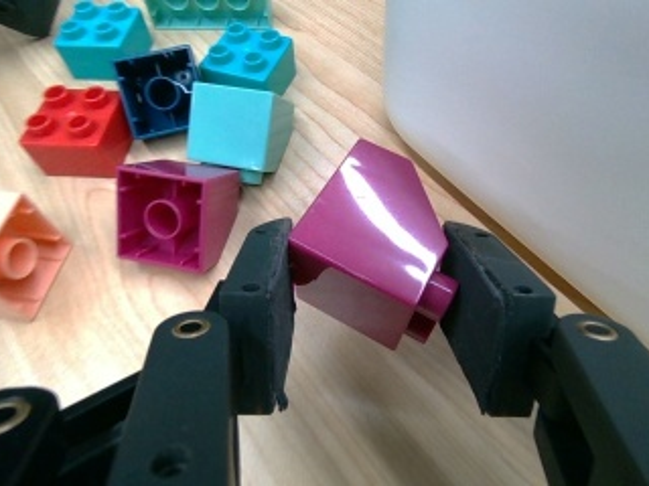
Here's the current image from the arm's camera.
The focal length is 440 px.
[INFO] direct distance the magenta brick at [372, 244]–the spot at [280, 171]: 9.7 cm
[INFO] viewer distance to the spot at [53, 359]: 14.2 cm
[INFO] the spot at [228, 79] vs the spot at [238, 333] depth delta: 11.4 cm
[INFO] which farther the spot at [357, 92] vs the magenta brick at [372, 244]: the spot at [357, 92]
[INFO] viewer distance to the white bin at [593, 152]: 10.3 cm
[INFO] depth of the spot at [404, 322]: 9.0 cm
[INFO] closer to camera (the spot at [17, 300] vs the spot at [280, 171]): the spot at [17, 300]
